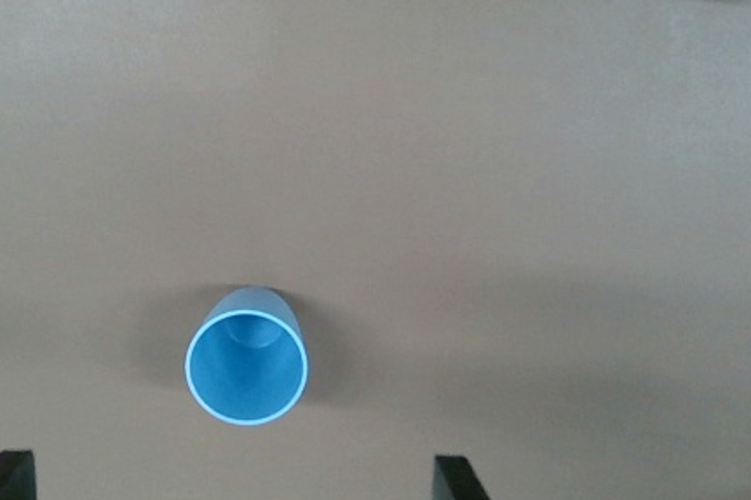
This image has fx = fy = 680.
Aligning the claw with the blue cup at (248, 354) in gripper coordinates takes 1.4cm left and 8.2cm down.
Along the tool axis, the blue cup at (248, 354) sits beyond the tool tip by 35.4cm.
